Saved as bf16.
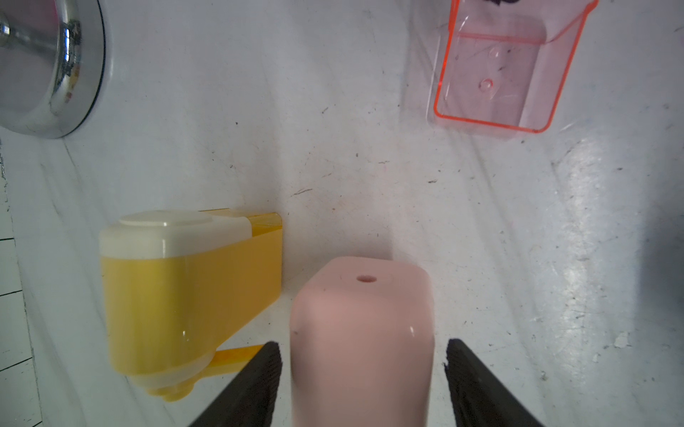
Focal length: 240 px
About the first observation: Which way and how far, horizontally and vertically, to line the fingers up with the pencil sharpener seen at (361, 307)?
Roughly 0.1 inches right and 1.1 inches up.

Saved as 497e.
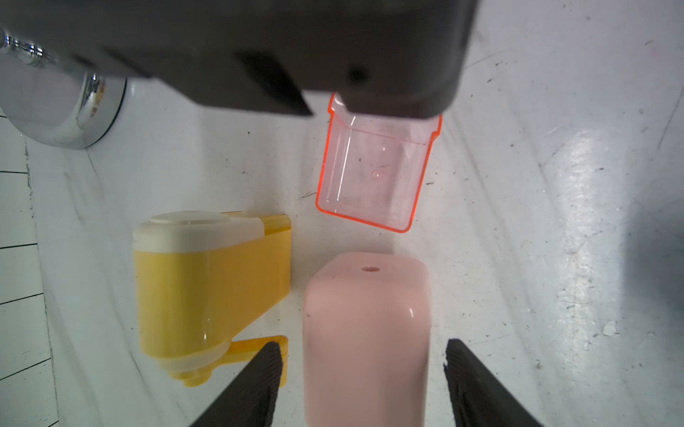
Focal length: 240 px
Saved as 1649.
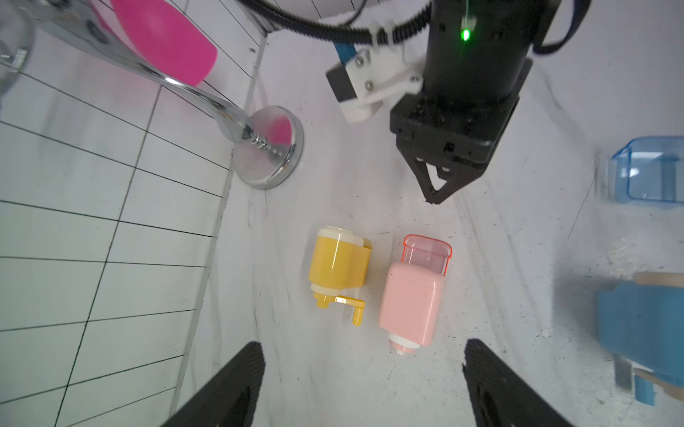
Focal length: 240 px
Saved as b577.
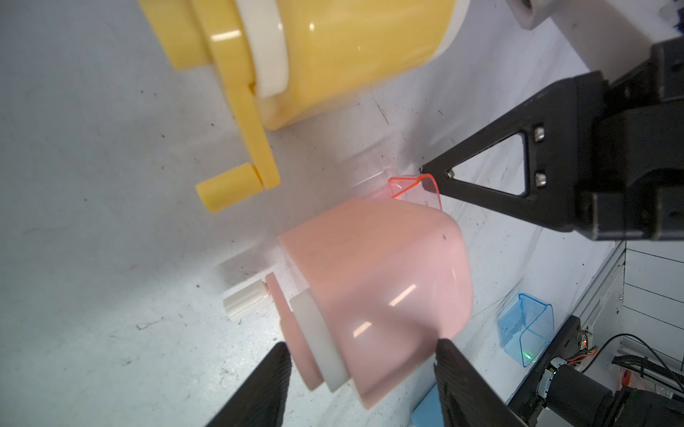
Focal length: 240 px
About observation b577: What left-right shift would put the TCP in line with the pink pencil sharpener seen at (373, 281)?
0.3 inches right, approximately.

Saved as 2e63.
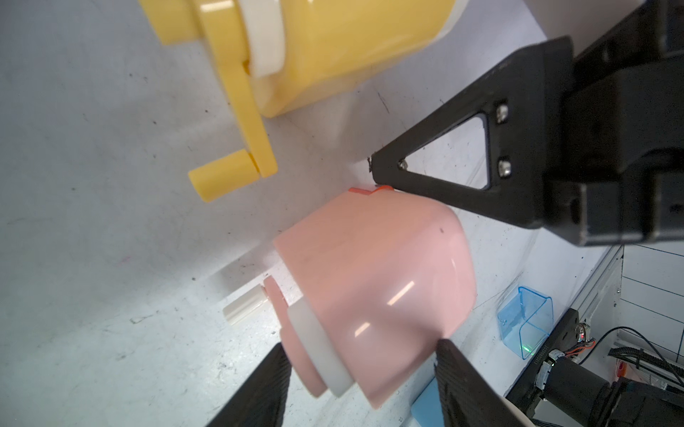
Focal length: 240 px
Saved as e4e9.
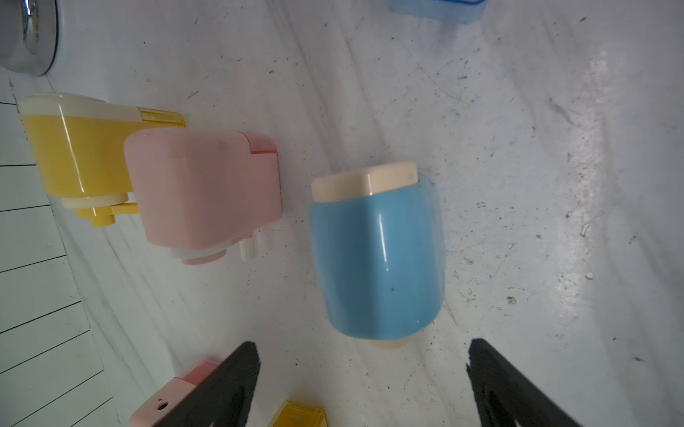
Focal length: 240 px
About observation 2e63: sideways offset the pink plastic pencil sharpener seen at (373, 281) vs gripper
Best guess: 0.3 inches right.

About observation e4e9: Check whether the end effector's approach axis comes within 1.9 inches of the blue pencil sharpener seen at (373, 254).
Yes.

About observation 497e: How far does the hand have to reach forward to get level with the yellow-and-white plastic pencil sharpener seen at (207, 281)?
That'd be 1.1 inches.

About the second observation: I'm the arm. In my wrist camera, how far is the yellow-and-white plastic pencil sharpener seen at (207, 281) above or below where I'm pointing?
Moving 0.3 inches up aligns it.

